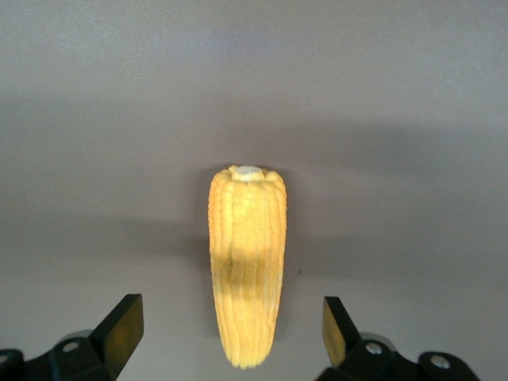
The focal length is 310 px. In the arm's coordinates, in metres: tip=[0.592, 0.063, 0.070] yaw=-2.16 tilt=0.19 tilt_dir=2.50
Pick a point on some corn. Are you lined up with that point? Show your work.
Corn: pixel (248, 194)
Spot straight below the gripper: (238, 272)
Offset right in the picture ≈ 0.006 m
Offset up in the picture ≈ 0.050 m
Picture right, in the arm's axes = (cos(yaw), sin(yaw)) = (cos(-2.16), sin(-2.16)) = (-0.556, -0.831)
Picture up, in the arm's axes = (-sin(yaw), cos(yaw)) = (0.831, -0.556)
Move = offset right × picture right + offset up × picture up = 0.006 × (-0.556, -0.831) + 0.050 × (0.831, -0.556) = (0.038, -0.033) m
New position = tip + move = (0.592, 0.063) + (0.038, -0.033) = (0.630, 0.030) m
Distance to move = √(0.038² + (-0.033)²) = 0.050 m
Lined up (within 0.02 m)? 0.050 ≥ 0.02, so no
